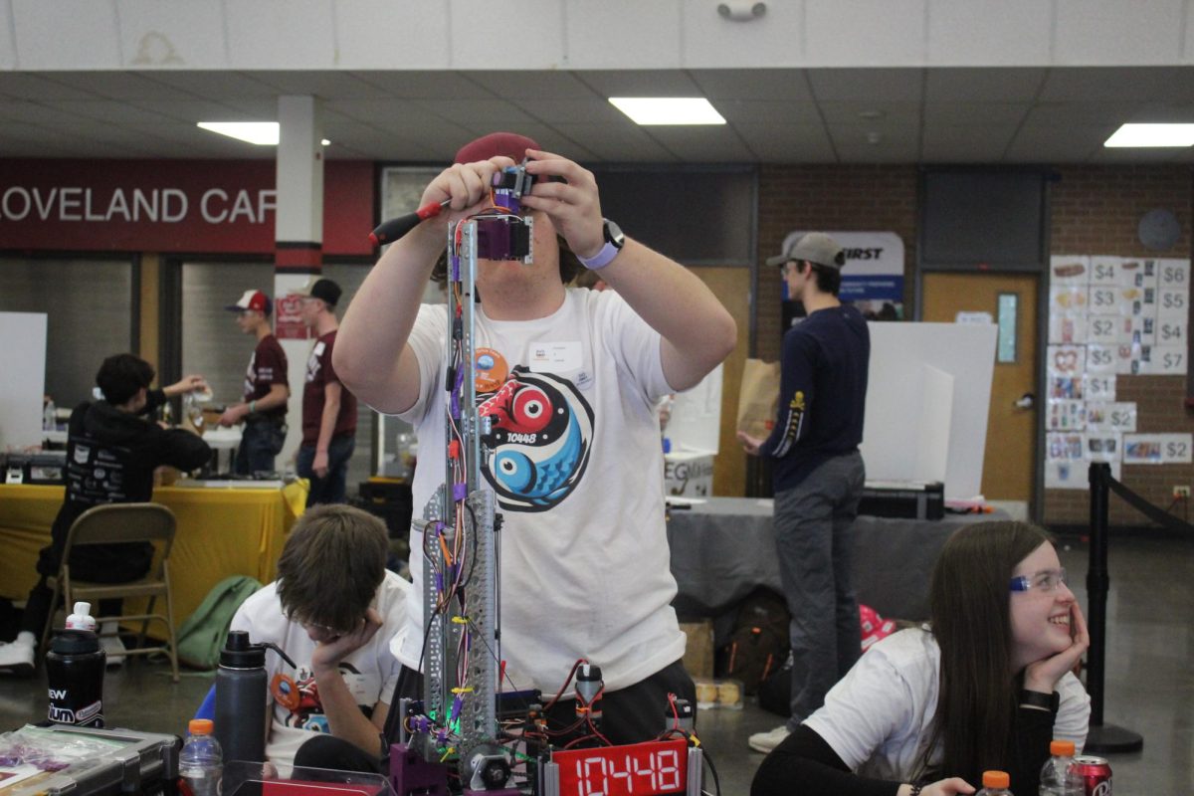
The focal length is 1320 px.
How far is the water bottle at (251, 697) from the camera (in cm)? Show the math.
Edge pixels: (264, 642), (225, 763)
Real size ≈ 16.7 cm
Size in pixels = √((264 − 225)² + (763 − 642)²) = 127 px
Depth = focal length × real size / size in pixels = 1320 × 16.7 / 127 = 173.6 cm
